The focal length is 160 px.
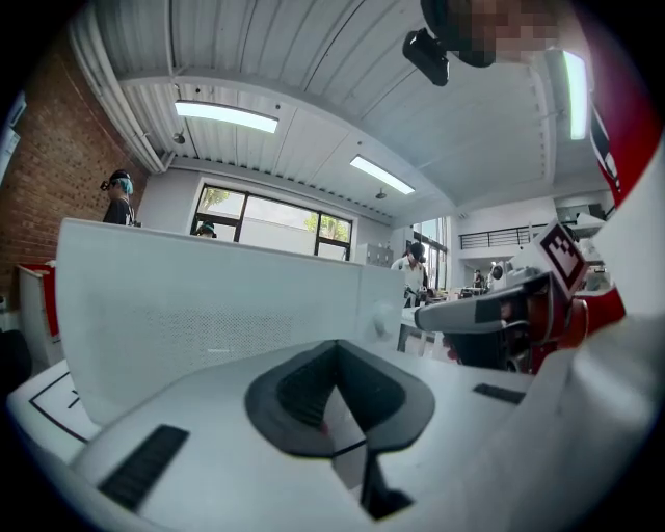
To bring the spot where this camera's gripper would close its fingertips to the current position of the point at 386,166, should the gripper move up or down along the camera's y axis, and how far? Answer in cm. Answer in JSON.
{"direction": "up", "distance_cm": 165.3}

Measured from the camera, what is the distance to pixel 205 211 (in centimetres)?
232.0

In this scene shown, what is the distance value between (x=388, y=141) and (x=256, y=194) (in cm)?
253.4

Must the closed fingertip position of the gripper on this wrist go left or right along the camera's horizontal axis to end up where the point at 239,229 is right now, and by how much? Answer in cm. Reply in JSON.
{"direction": "left", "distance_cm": 175.7}

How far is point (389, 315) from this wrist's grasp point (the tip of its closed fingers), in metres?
0.12

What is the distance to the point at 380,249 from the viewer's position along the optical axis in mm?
3554

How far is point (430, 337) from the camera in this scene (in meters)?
2.62

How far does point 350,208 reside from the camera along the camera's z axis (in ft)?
11.57

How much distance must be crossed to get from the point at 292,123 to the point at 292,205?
177.4 centimetres

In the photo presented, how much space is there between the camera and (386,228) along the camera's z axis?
425.1 cm

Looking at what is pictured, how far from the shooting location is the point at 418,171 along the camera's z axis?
1.93 metres

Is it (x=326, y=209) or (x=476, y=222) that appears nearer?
(x=326, y=209)

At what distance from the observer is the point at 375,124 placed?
1.45m

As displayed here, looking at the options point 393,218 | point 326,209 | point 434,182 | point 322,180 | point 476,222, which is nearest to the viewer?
point 434,182

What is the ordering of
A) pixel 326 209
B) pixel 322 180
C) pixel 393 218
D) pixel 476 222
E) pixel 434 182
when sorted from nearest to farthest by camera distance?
pixel 434 182 < pixel 322 180 < pixel 326 209 < pixel 393 218 < pixel 476 222

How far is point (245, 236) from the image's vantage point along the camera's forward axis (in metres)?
2.72

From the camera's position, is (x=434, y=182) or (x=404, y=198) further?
(x=404, y=198)

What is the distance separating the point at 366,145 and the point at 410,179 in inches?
42.98

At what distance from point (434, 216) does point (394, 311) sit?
387.9 centimetres

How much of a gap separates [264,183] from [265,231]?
0.92 meters

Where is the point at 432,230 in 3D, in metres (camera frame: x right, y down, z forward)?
(4.084, -1.453, 5.742)

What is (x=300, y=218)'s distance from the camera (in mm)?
3283

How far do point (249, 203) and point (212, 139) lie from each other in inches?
52.41

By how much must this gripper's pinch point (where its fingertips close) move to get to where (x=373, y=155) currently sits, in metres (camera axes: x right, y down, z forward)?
(0.587, -1.686, 1.896)

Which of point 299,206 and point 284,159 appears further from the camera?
point 299,206

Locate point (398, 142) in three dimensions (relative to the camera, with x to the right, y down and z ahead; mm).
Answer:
(857, -1617, 1668)

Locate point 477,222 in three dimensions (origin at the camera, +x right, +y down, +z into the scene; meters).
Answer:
(6.143, -1.820, 5.177)
